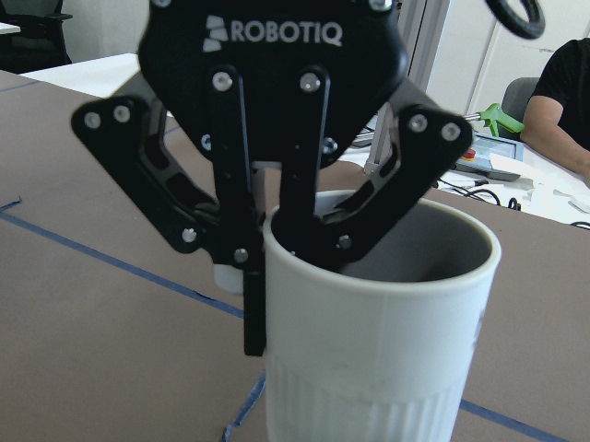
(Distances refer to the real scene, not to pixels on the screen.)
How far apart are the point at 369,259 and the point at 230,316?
0.261 m

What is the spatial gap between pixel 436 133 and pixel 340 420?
0.098 metres

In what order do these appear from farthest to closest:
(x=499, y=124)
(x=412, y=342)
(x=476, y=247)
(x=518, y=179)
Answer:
(x=499, y=124) → (x=518, y=179) → (x=476, y=247) → (x=412, y=342)

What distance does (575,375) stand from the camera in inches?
15.63

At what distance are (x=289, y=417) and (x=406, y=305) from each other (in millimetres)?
68

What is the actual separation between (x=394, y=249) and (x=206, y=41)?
10.9 cm

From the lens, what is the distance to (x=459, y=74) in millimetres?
2258

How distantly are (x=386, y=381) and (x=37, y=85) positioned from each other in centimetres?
104.2

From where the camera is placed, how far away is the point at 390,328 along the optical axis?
0.409 ft

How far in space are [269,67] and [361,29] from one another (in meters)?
0.029

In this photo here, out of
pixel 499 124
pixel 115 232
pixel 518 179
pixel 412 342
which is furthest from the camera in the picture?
pixel 499 124

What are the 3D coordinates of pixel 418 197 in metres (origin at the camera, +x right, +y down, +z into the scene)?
(0.040, -0.007, 0.139)

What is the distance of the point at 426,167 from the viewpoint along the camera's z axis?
0.441 ft

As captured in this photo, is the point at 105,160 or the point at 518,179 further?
the point at 518,179

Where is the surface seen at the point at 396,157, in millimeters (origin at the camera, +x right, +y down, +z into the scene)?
(33, -21, 141)

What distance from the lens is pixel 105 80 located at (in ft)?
4.325

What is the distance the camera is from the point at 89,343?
36.9 cm

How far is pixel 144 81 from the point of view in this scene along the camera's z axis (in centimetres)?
13.5

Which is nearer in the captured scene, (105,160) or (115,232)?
(105,160)

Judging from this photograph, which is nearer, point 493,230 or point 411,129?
point 411,129

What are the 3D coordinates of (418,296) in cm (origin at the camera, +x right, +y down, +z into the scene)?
(3.5, 2.2, 12.1)

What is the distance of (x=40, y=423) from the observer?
12.00 inches

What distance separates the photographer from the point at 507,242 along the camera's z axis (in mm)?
581
